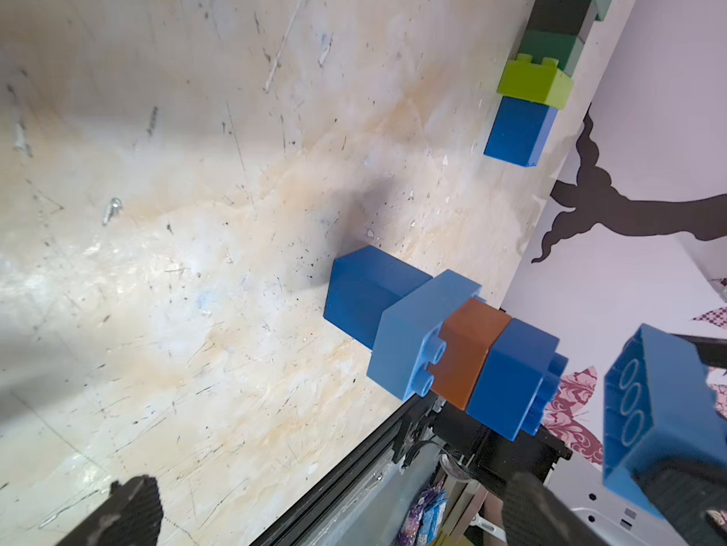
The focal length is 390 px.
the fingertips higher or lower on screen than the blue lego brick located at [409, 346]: lower
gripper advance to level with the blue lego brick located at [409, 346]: 60 mm
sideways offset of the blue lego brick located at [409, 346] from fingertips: right 32 mm
